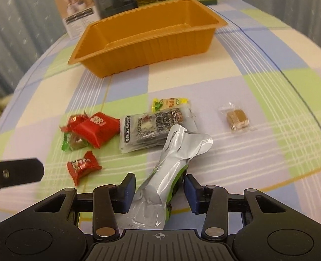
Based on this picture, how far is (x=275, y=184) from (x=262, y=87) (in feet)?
0.476

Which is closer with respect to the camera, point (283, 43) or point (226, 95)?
point (226, 95)

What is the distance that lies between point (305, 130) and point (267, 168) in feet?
0.260

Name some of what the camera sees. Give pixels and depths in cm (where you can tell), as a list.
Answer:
- clear-wrapped brown sweet (237, 118)
- larger red pack (97, 126): 20.4 cm
- small yellow-green pack (169, 104): 22.8 cm
- silver-green pouch (174, 158): 14.1 cm
- grey pack (155, 125): 19.8 cm
- orange tray (150, 49): 28.6 cm

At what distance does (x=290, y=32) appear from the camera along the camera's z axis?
32.8cm

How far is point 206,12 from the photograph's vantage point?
0.972 ft

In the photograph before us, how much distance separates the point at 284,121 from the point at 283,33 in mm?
299

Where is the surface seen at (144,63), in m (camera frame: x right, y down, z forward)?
(-0.029, -0.120, 0.318)

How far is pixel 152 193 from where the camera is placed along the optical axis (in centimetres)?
12.4

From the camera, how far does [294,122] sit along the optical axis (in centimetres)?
18.5

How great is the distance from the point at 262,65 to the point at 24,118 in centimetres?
46.9

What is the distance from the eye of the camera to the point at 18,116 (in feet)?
1.082

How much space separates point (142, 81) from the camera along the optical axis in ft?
0.965

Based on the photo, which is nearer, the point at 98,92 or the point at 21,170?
the point at 21,170

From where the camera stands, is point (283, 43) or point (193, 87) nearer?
point (193, 87)

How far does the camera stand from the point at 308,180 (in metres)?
0.138

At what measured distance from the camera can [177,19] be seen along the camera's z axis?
403 mm

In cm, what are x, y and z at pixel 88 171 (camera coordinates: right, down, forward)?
(-8.1, 4.5, 19.4)
